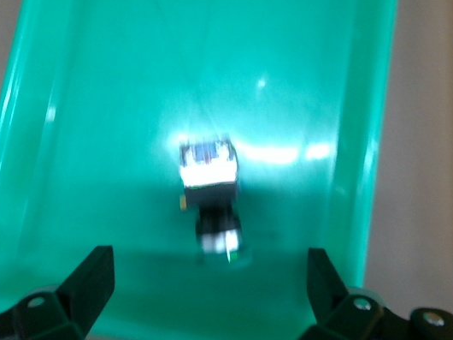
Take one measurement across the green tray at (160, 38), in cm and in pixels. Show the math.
Real size ≈ 25.0 cm
Edge pixels: (0, 102), (378, 147)
Size in the image = √((378 − 0)² + (147 − 102)²) = 381 px
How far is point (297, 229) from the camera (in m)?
0.229
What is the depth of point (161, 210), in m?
0.233
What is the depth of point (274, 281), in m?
0.226
